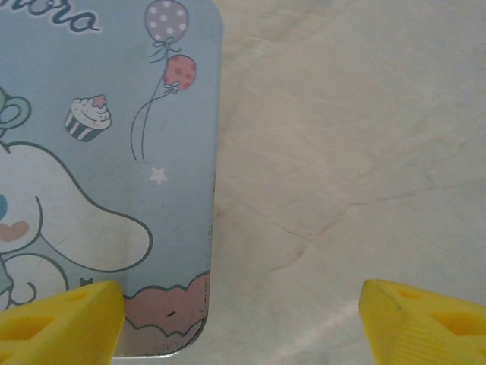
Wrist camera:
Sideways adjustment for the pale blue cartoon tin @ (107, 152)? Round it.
Left 4 centimeters.

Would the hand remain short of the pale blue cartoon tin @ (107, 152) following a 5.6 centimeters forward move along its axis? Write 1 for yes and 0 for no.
0

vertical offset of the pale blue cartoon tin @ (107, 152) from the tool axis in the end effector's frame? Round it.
Up 4 centimeters.

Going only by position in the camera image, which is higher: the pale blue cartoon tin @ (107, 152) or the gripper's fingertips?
The pale blue cartoon tin @ (107, 152).

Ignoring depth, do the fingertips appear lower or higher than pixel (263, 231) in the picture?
Lower.

